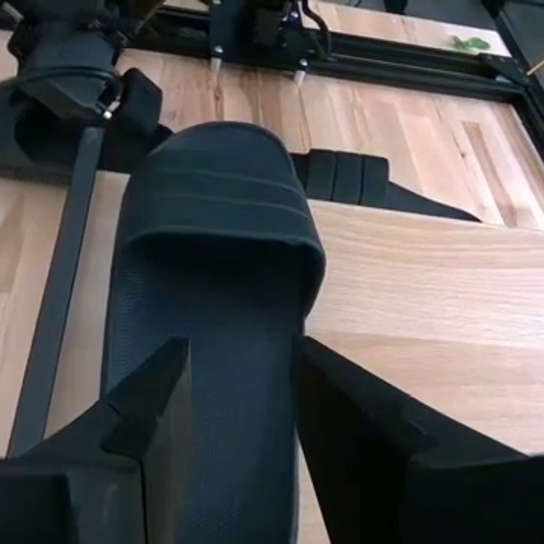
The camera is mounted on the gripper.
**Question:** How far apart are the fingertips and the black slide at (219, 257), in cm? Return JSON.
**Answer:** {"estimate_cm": 11.7}

